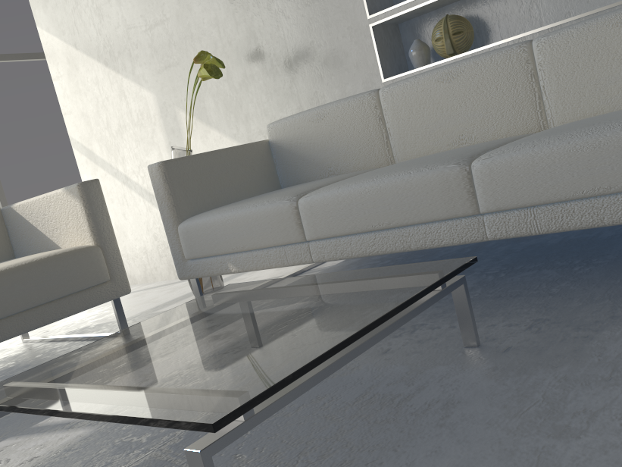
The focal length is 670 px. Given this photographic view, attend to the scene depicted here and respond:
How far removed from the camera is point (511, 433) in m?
1.00

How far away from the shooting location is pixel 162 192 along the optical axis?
2.41 meters

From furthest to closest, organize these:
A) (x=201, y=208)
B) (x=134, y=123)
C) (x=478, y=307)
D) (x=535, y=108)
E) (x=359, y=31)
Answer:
(x=134, y=123) > (x=359, y=31) > (x=201, y=208) > (x=535, y=108) > (x=478, y=307)

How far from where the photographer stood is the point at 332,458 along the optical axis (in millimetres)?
1055

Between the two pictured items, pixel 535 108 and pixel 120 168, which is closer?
pixel 535 108

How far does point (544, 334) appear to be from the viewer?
4.55 feet

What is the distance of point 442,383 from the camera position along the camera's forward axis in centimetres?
126

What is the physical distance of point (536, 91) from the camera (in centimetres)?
215

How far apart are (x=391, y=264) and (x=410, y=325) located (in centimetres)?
91

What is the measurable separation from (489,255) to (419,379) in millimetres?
1082

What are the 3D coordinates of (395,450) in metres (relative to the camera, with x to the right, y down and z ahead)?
(0.13, 0.33, 1.03)

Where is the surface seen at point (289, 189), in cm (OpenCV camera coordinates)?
(-7, -15, 229)

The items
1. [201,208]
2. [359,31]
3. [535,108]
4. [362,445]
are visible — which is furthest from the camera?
[359,31]

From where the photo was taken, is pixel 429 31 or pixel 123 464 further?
pixel 429 31

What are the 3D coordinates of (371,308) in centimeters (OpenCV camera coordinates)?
(10, 13, 116)

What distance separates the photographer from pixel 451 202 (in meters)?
1.73

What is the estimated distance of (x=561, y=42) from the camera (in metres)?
2.07

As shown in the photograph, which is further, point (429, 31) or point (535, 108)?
point (429, 31)

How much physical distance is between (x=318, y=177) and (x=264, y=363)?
5.87 feet

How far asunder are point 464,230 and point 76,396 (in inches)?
42.0

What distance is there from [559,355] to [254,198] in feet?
4.36

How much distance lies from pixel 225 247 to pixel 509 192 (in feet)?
3.28

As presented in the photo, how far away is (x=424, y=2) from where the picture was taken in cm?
254
